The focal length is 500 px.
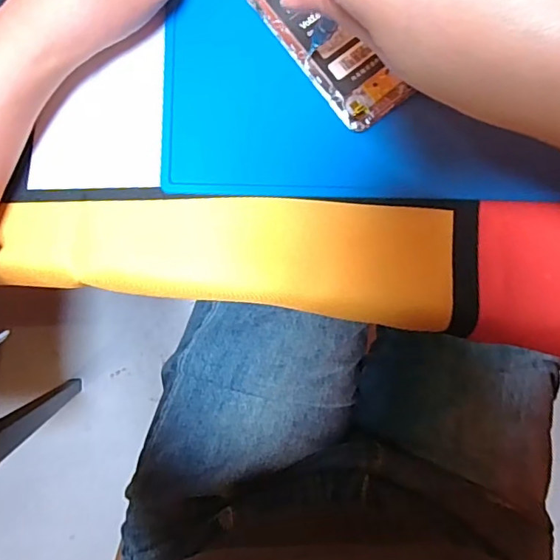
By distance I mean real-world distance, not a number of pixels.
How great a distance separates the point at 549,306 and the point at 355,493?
0.210m

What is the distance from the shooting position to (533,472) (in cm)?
48.6

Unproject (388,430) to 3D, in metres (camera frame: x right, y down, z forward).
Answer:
(0.098, 0.136, 0.496)

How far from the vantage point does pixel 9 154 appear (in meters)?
0.249

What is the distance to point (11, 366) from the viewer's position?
104.0 centimetres

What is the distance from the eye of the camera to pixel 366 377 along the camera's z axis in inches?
21.35

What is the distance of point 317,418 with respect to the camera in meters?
0.460

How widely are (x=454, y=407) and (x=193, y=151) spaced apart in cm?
32.6

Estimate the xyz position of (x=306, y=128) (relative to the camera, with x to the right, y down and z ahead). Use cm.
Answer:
(1.5, -8.8, 28.5)

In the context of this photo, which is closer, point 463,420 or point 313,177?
point 313,177

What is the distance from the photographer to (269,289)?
0.950ft

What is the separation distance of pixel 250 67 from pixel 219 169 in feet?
0.206

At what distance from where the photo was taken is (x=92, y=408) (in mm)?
1049

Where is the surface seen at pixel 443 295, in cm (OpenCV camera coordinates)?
(9.0, 0.7, 29.0)

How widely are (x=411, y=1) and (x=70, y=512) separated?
3.863 ft

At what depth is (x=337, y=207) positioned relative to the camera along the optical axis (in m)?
0.284

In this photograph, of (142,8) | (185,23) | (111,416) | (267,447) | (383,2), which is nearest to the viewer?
(383,2)

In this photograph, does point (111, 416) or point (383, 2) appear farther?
point (111, 416)

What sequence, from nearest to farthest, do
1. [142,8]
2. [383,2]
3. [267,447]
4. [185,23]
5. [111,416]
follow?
1. [383,2]
2. [142,8]
3. [185,23]
4. [267,447]
5. [111,416]

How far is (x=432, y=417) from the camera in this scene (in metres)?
0.476

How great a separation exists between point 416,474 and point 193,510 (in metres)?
0.190

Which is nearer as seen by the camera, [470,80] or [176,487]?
[470,80]

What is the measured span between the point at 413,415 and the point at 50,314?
824 mm
